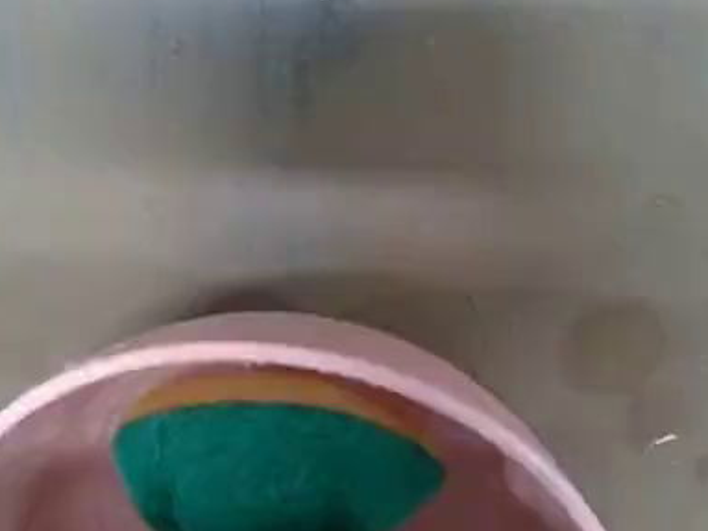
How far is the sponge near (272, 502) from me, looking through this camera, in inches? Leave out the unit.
4.8
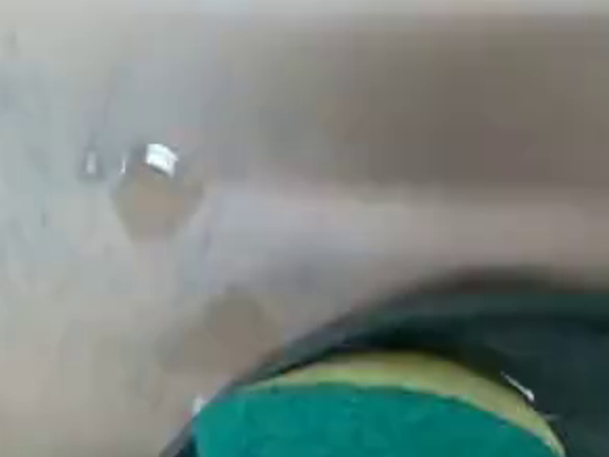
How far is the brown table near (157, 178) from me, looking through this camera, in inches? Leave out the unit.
6.4
